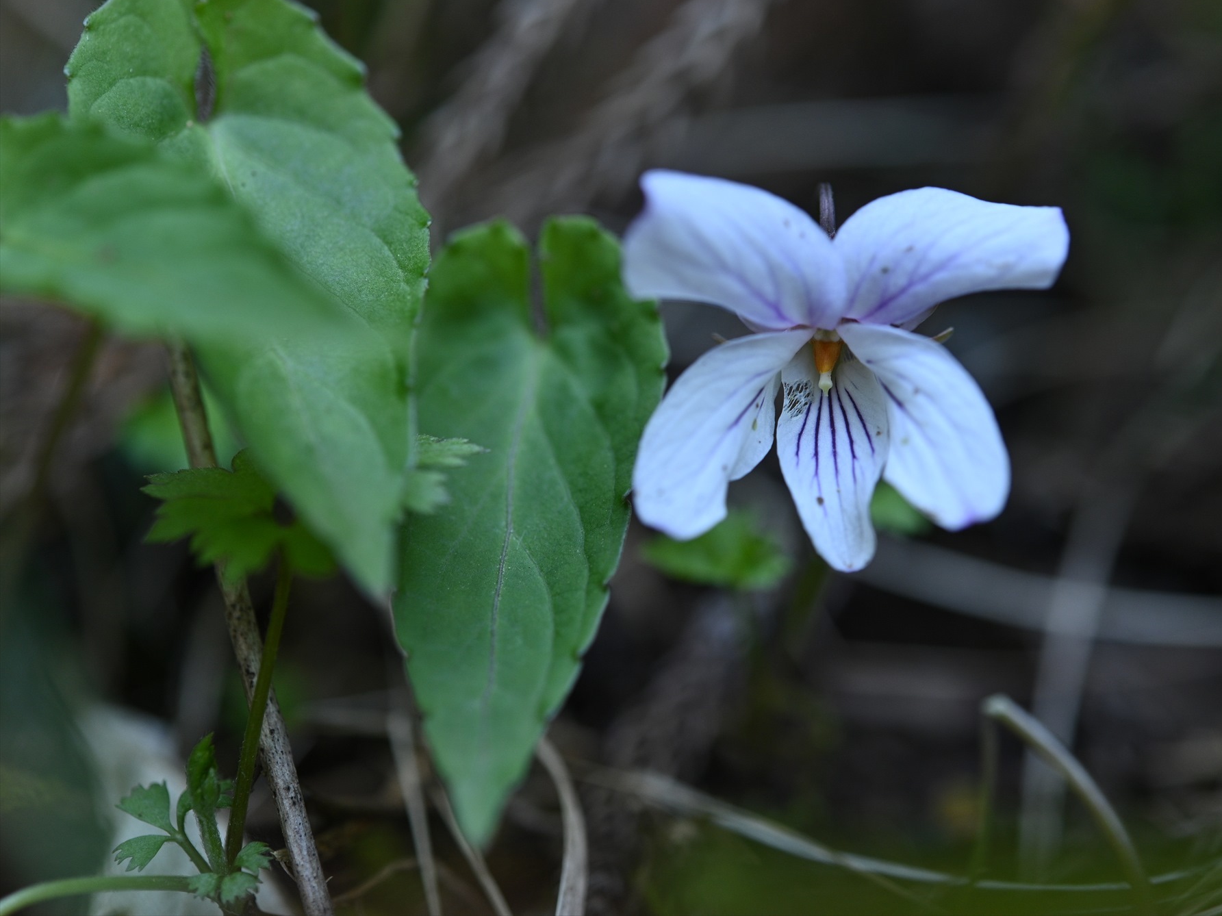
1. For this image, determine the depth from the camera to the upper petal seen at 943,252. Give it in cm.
6.8 centimeters
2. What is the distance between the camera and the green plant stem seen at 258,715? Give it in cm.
7.0 centimeters
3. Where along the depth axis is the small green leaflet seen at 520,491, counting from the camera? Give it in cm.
7.4 centimeters
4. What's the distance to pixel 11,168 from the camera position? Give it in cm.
6.3 centimeters
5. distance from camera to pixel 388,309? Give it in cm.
7.1 centimeters
